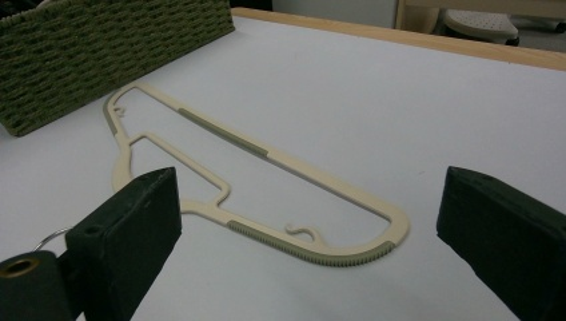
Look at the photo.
pixel 339,277 distance from lens (millimetres):
184
pixel 361,67 z distance from camera (millimetres):
375
pixel 562,194 distance from lens (millimetres):
205
pixel 417,238/pixel 74,102 closer to camera:
pixel 417,238
depth to pixel 190,27 (millimetres):
468
range to pixel 305,186 (millimetres):
243
